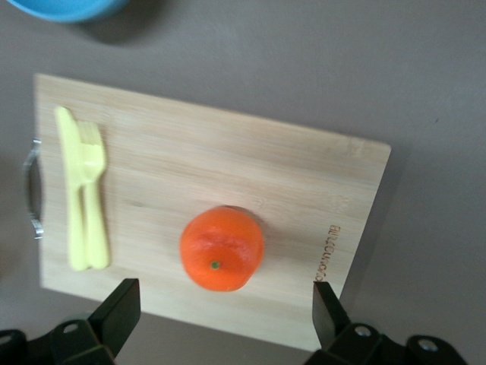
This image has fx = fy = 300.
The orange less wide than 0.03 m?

No.

